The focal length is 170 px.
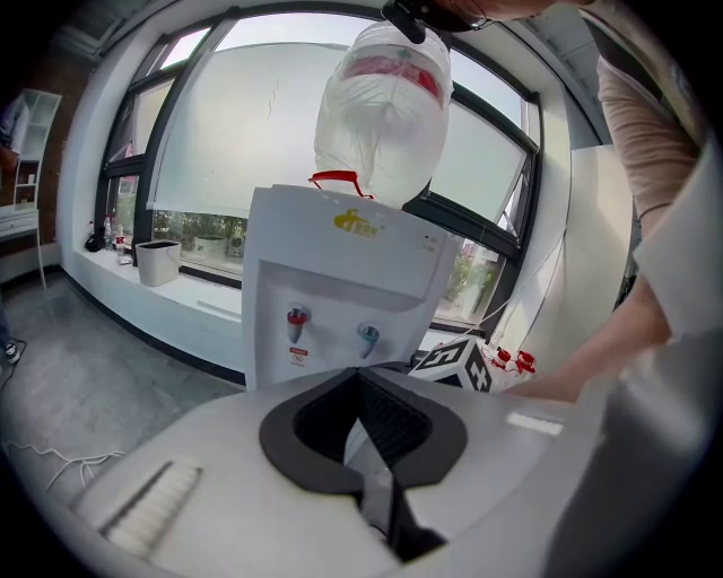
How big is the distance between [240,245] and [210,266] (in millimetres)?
238

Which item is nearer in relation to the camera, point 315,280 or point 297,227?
point 297,227

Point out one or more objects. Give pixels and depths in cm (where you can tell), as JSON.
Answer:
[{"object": "white dispenser", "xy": [339, 243], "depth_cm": 21.6}, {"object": "clear bag", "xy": [385, 102]}]

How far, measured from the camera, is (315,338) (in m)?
0.271

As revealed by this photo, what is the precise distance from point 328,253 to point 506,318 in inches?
52.14

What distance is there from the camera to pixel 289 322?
235 millimetres

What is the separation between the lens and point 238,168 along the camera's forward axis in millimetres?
713

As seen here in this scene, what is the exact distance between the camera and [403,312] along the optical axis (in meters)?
0.261

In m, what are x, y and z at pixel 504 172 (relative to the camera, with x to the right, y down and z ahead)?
(1.051, -0.850, 0.885)

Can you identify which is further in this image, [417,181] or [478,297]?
[478,297]

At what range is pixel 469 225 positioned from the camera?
2.818 feet

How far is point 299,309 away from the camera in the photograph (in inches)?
9.62

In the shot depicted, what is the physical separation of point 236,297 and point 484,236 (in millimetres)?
1437

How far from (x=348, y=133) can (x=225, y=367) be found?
1027mm

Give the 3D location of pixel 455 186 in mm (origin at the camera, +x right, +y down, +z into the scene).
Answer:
(603, -643, 911)

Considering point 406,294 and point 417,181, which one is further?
point 417,181

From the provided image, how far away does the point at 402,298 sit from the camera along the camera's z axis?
25.0 cm

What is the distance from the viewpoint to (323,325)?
0.264m
